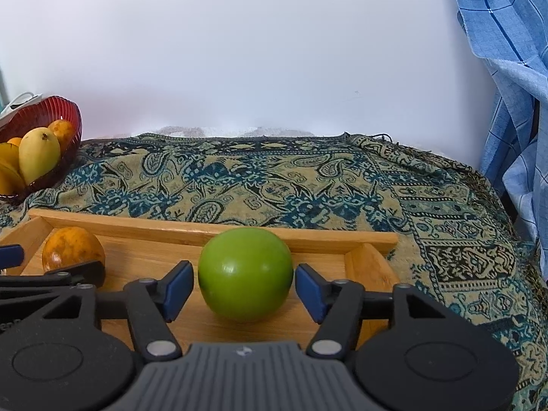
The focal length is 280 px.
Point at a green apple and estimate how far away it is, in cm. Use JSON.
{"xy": [245, 279], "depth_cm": 12.7}
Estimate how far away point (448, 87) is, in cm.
40.0
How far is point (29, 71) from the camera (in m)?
0.504
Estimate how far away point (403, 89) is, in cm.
42.5
